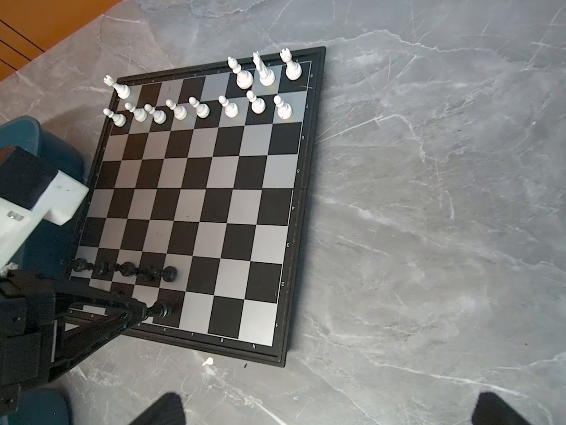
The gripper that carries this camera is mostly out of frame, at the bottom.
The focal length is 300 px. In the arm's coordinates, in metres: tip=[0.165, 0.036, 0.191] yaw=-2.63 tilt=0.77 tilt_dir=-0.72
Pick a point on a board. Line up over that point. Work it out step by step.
Board: at (211, 200)
Where the gripper would land: (387, 348)
Gap right in the picture ≈ -0.183 m
Gap up in the picture ≈ 0.144 m
Picture right, in the arm's axes = (cos(yaw), sin(yaw)) = (cos(-2.63), sin(-2.63)) = (-0.872, -0.490)
Picture up, in the arm's axes = (-sin(yaw), cos(yaw)) = (0.490, -0.872)
Move = gap right × picture right + gap up × picture up = -0.183 × (-0.872, -0.490) + 0.144 × (0.490, -0.872) = (0.230, -0.036) m
New position = tip + move = (0.165, 0.036) + (0.230, -0.036) = (0.395, 0.000) m
Distance to move = √(0.230² + (-0.036)²) = 0.233 m
Lined up already (within 0.02 m)? 0.233 ≥ 0.02, so no
